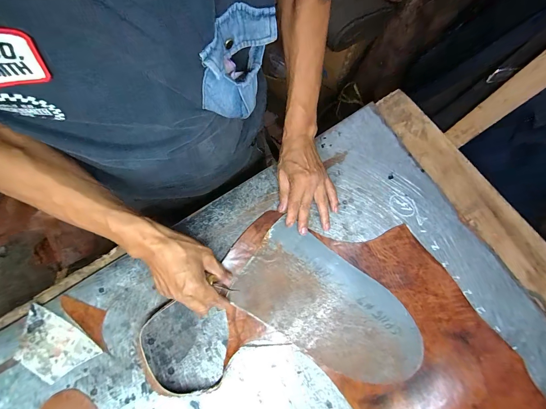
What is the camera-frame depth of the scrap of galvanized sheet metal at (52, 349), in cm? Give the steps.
Opposite edges: (31, 304), (102, 353)
True size parallel to the image plane ~ 12.4 cm
Size in the image = sqrt((102 - 31)**2 + (353 - 304)**2) = 86 px
Focal length ~ 260 px
Distance = focal length * true size / size in the image = 260 * 12.4 / 86 = 37.5 cm
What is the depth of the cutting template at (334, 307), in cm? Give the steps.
Opposite edges: (236, 242), (417, 371)
True size parallel to the image plane ~ 34.6 cm
Size in the image = sqrt((417 - 236)**2 + (371 - 242)**2) = 222 px
Distance = focal length * true size / size in the image = 260 * 34.6 / 222 = 40.5 cm
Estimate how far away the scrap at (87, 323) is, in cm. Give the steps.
Opposite edges: (60, 302), (107, 350)
True size parallel to the image plane ~ 10.0 cm
Size in the image = sqrt((107 - 60)**2 + (350 - 302)**2) = 67 px
Distance = focal length * true size / size in the image = 260 * 10.0 / 67 = 38.8 cm
